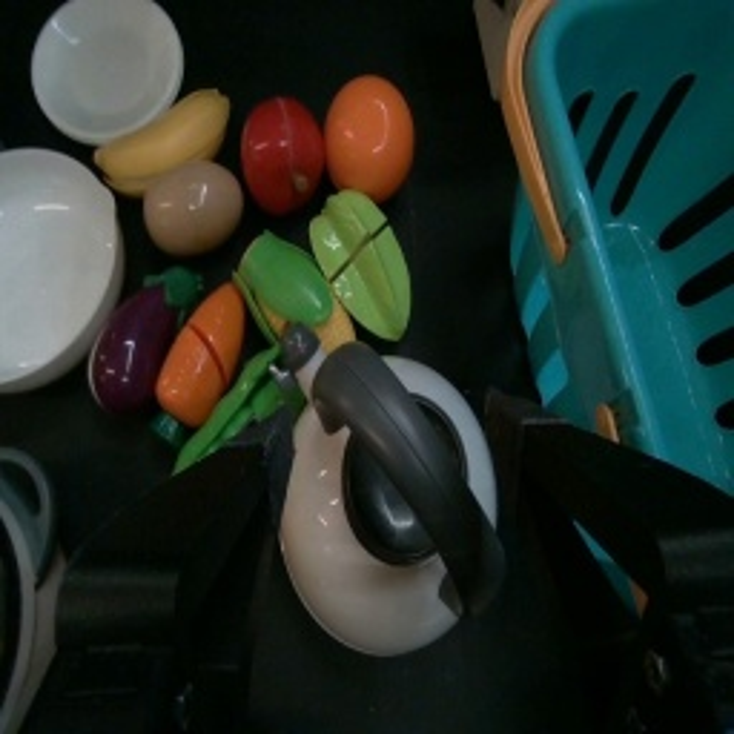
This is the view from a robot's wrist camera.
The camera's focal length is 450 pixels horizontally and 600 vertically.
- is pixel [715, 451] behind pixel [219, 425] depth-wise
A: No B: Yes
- B
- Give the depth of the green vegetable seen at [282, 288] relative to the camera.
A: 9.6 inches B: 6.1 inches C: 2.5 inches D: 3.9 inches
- A
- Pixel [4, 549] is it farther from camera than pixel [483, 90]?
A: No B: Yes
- A
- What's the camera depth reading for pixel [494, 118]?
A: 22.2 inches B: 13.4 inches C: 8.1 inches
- B
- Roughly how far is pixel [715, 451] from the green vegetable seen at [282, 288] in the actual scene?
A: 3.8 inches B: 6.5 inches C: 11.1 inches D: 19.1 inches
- C
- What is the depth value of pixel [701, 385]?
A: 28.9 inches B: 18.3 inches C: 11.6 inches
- C
